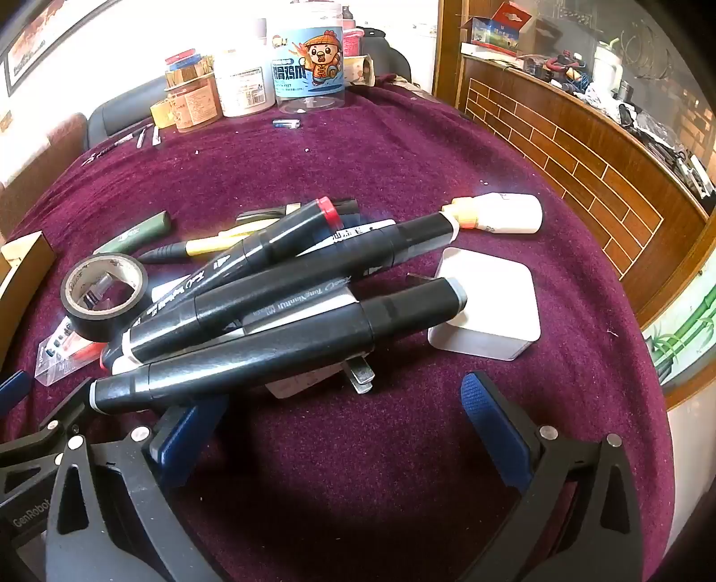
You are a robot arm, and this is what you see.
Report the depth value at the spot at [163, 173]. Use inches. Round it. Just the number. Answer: 9
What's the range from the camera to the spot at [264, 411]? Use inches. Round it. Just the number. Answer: 4
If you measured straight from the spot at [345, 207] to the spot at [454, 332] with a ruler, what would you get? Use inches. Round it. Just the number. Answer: 4
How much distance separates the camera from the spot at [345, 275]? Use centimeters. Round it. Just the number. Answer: 10
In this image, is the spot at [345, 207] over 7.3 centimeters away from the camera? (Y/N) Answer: Y.
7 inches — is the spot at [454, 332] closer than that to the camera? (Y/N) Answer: Y.
